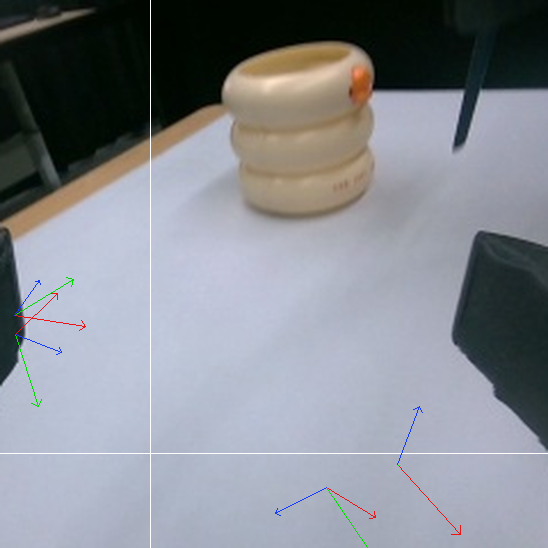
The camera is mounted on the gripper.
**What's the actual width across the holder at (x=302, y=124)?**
Best guess: 9.9 centimetres.

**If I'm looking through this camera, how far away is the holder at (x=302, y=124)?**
That's 32.2 centimetres.

